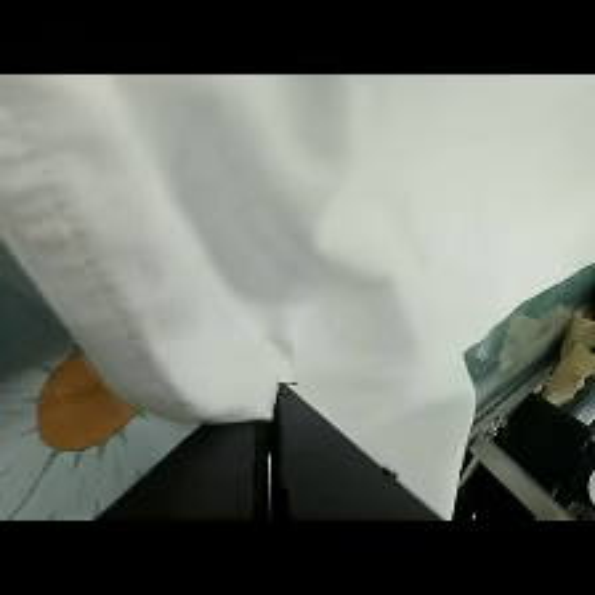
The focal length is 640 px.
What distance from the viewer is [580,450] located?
0.590 m

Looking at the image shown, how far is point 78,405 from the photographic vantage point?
0.159 m

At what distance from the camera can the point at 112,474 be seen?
184 mm

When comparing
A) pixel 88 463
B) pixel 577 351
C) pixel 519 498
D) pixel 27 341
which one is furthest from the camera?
pixel 577 351

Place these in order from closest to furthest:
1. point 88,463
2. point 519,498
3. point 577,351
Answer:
point 88,463
point 519,498
point 577,351

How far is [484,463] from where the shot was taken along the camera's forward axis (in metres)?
0.564

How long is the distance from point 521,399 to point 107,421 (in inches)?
23.37

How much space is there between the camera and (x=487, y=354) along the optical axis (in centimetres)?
52.2

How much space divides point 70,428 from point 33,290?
4.5cm

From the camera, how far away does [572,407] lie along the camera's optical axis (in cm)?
77.3

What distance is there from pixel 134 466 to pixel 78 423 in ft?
0.111

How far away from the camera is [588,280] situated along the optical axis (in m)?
0.680

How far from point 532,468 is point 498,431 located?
5.2 centimetres

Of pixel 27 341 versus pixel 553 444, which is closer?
pixel 27 341

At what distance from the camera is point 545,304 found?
0.591 metres

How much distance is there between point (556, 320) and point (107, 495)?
1.940 ft

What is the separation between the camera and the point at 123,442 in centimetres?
18.0

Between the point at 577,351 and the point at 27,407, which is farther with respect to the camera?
the point at 577,351

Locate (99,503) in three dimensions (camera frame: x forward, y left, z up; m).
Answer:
(0.186, 0.052, -0.057)

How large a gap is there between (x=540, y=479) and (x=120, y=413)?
50.5 centimetres

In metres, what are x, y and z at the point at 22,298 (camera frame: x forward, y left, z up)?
(0.131, 0.052, 0.002)

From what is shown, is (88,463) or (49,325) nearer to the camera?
(49,325)

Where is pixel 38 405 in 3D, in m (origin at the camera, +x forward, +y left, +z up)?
(0.149, 0.056, -0.023)
